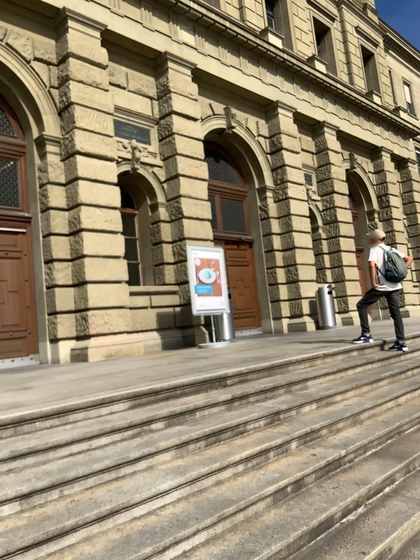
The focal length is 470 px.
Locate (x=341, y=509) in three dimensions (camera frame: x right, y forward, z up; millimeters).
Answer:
(831, 2959, -1482)

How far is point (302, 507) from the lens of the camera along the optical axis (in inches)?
116

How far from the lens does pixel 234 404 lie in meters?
4.13

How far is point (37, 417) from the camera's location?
3.30 metres

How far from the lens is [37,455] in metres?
2.85

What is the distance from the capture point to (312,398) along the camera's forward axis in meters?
4.53

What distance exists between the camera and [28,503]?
2467 mm

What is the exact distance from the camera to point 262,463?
3346 mm

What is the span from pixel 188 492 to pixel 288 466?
2.87 ft

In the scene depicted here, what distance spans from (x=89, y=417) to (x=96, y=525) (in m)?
1.04

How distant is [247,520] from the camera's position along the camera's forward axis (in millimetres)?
2760

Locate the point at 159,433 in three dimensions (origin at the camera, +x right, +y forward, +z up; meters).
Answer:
(-0.34, 3.29, -1.11)

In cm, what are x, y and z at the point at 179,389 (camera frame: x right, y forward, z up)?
(-27, 422, -103)

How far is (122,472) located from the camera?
2873 millimetres
